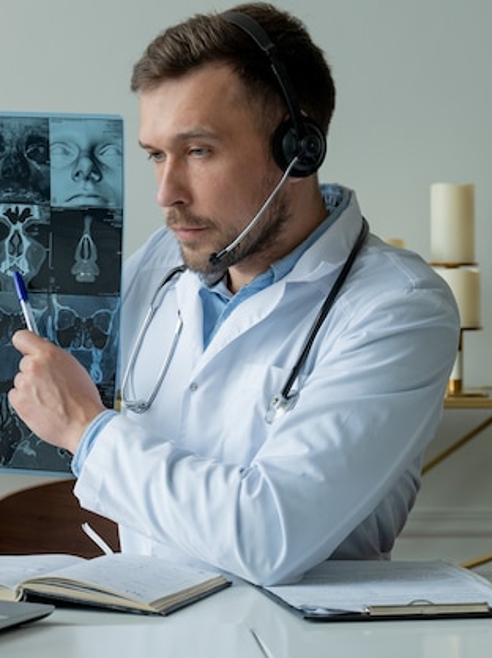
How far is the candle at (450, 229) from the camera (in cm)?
293.0
